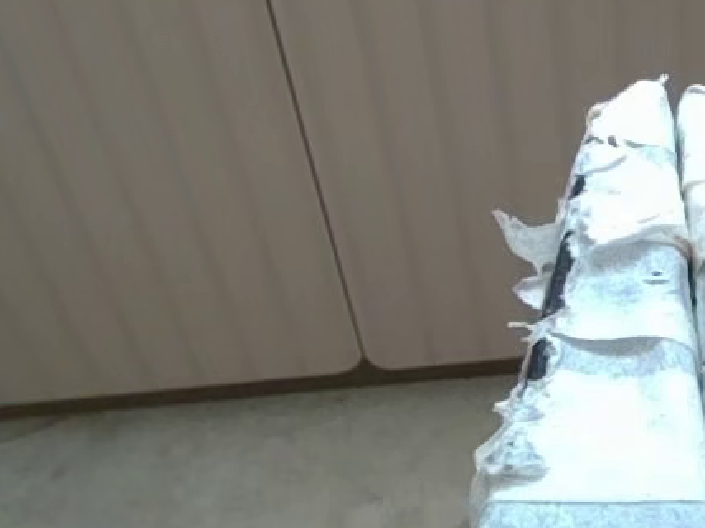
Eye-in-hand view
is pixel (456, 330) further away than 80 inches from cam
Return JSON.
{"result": false}
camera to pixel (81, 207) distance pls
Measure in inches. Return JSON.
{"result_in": 35.2}
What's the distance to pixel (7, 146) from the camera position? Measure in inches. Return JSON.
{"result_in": 33.9}
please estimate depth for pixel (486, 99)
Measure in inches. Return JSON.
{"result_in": 30.9}
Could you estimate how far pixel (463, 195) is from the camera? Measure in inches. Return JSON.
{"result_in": 33.4}
